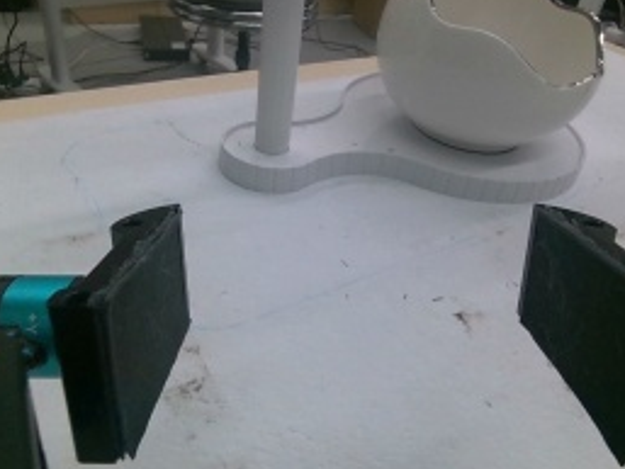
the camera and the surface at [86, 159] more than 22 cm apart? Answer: yep
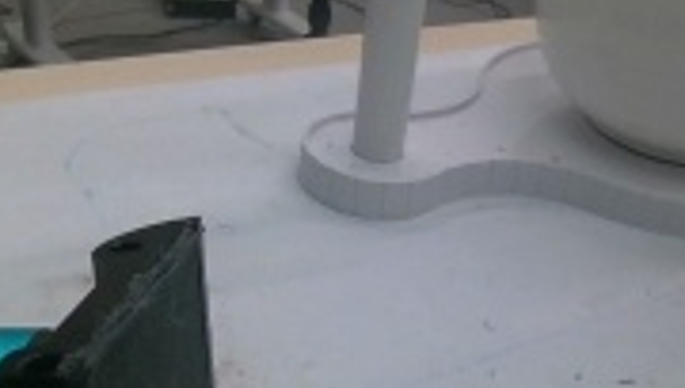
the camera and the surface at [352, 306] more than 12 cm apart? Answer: yep
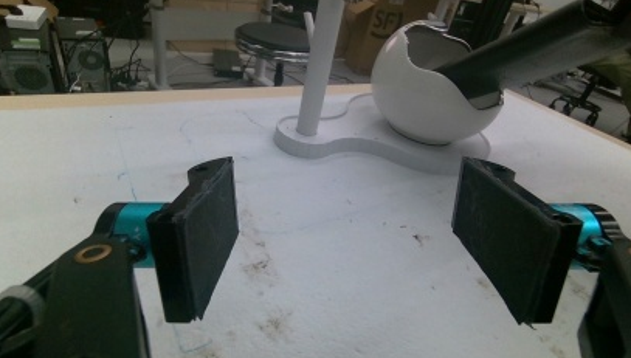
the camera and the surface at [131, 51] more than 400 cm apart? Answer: nope
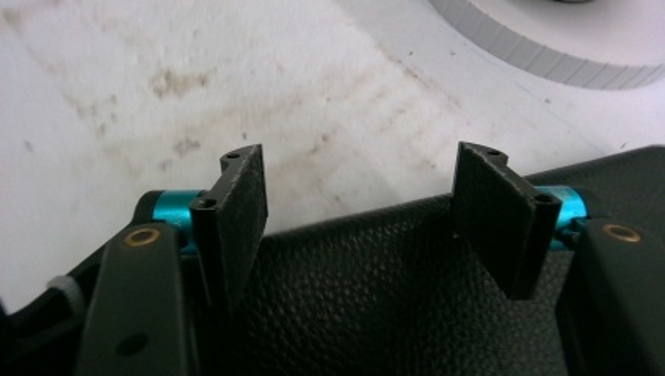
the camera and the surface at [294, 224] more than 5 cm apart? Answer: yep
